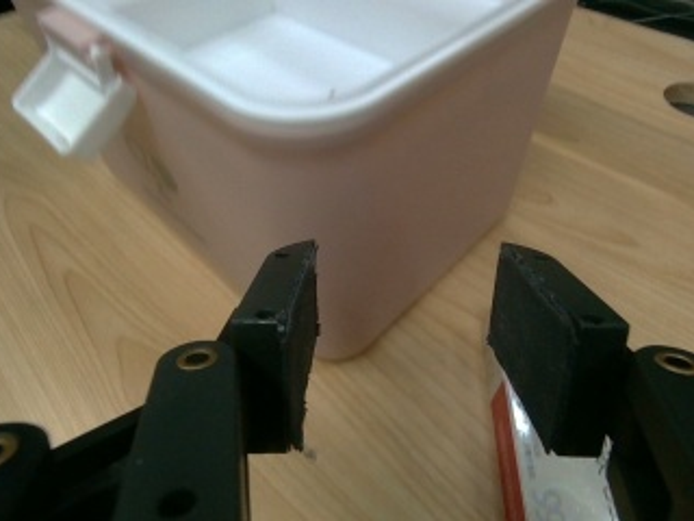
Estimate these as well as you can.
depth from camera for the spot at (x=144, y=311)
24 centimeters
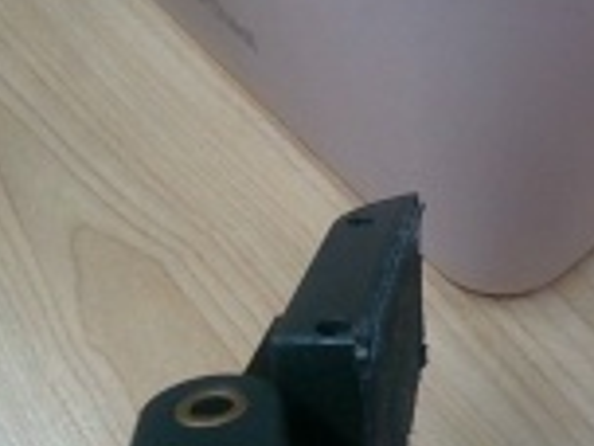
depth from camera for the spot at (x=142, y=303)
21 centimeters
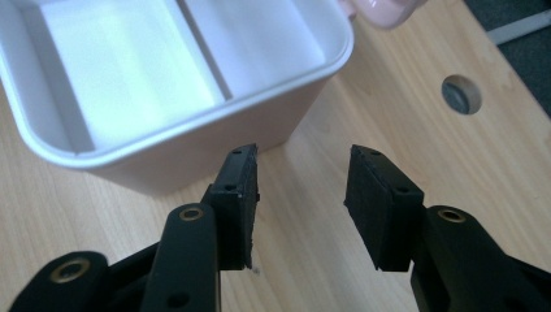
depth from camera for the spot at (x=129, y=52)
15 centimeters
